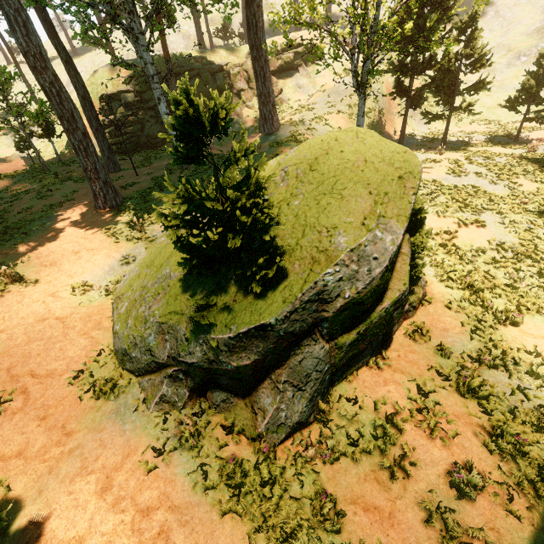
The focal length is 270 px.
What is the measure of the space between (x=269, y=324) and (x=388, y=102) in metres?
31.3

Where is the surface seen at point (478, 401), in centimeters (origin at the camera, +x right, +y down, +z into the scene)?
(493, 310, 651)

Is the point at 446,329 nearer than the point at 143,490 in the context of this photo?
No

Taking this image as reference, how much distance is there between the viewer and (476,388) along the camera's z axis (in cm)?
659

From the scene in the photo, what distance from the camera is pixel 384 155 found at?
6629mm

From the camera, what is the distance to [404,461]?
5.78 metres

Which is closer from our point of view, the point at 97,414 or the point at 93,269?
the point at 97,414

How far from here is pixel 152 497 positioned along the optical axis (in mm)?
5492

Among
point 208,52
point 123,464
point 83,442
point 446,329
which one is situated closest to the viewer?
point 123,464

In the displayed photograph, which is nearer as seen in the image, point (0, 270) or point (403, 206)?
point (403, 206)

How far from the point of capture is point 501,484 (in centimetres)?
508

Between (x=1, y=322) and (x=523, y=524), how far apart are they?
15.0 meters

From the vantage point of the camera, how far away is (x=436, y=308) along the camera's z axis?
29.0 feet

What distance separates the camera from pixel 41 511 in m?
5.54

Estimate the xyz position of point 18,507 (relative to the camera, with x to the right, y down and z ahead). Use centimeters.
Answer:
(-530, 491, 568)

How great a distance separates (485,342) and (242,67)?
38911mm

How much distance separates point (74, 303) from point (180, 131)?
873 cm

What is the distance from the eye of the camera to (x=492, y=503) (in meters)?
4.95

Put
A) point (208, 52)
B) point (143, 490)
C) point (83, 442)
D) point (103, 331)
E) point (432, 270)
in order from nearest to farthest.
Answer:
point (143, 490)
point (83, 442)
point (103, 331)
point (432, 270)
point (208, 52)

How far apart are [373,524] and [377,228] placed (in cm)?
586

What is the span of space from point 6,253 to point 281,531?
16842 mm

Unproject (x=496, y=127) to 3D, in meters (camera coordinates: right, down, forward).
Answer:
(21.58, -13.83, 26.11)

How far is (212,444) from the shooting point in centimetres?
618
